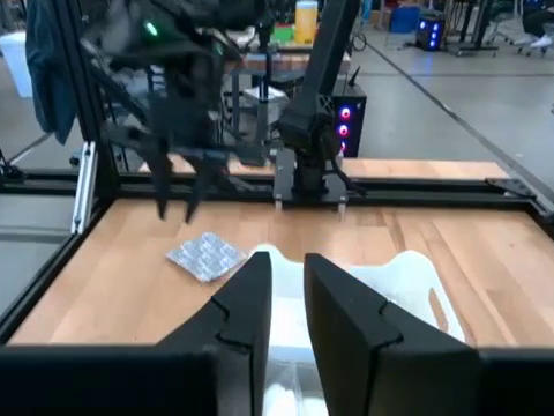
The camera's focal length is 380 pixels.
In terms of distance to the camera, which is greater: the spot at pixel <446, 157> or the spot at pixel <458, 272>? the spot at pixel <446, 157>
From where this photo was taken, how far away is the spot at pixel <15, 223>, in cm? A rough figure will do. 202 cm
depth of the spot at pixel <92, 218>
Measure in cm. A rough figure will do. 61 cm
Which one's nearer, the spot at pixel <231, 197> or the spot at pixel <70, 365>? the spot at pixel <70, 365>
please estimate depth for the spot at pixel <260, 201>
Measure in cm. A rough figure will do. 66 cm
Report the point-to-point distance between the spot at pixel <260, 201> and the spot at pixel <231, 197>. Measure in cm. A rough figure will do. 5 cm
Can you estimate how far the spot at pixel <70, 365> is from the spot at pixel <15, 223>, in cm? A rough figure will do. 247 cm
